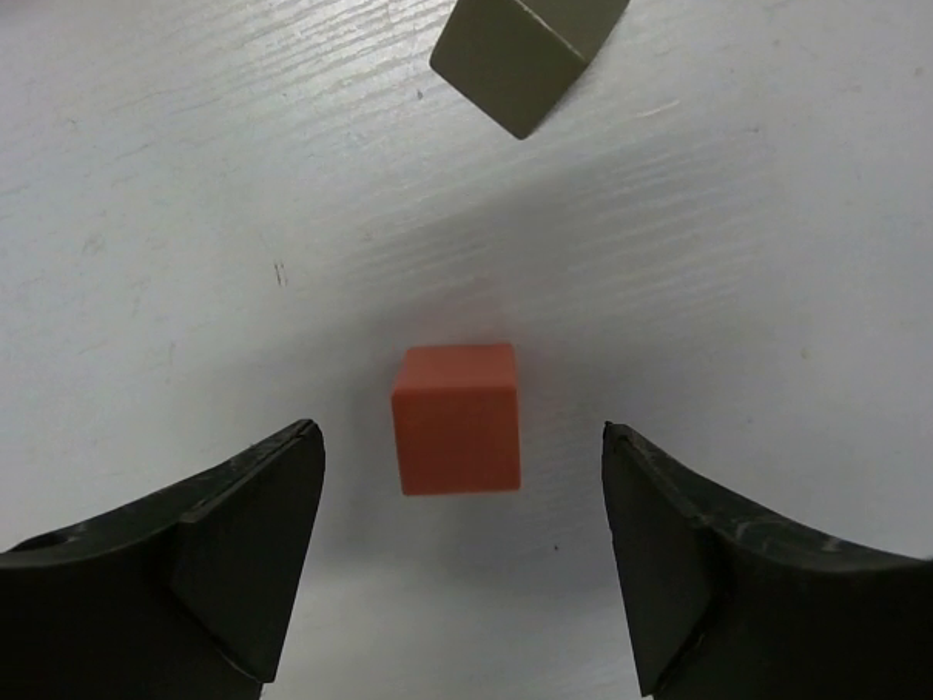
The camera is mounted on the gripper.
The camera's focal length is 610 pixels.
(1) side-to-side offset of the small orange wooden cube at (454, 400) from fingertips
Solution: left: 0.1 cm
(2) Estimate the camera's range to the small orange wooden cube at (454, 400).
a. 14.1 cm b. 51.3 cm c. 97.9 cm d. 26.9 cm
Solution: a. 14.1 cm
